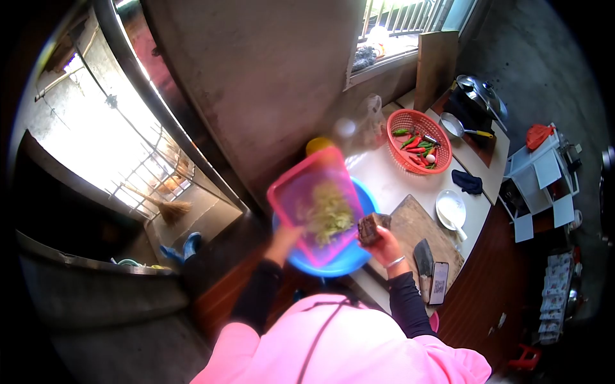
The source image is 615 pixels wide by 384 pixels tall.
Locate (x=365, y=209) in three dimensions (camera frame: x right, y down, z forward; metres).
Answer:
(0.158, 0.044, 0.615)

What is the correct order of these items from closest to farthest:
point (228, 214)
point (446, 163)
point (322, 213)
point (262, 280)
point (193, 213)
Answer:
point (262, 280)
point (322, 213)
point (446, 163)
point (228, 214)
point (193, 213)

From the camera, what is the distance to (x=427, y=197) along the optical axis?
0.755 m

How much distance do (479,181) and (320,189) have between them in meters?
0.861

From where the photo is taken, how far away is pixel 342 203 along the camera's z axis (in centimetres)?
60.0

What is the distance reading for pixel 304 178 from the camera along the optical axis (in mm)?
561

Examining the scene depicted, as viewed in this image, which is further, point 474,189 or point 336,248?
point 474,189

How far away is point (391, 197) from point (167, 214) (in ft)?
6.157

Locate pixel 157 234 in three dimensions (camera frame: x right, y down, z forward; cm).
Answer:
(-155.6, 37.4, 143.4)

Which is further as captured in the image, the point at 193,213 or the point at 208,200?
the point at 193,213

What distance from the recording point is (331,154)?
1.723 ft

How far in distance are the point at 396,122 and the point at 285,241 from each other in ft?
2.395

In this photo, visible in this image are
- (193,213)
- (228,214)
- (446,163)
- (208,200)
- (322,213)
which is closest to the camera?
(322,213)

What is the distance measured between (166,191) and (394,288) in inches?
82.03

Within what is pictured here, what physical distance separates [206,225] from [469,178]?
1771mm

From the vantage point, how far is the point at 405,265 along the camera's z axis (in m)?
0.426

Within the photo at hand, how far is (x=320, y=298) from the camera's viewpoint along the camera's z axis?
0.451 metres

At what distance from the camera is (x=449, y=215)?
0.700 metres

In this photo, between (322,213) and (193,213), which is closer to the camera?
(322,213)

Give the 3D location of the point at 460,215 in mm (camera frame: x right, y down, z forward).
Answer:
(638, 84, 699)

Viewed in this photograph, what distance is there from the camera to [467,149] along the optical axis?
832mm

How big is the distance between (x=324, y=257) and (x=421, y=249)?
13.78 inches

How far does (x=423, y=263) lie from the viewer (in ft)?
1.986
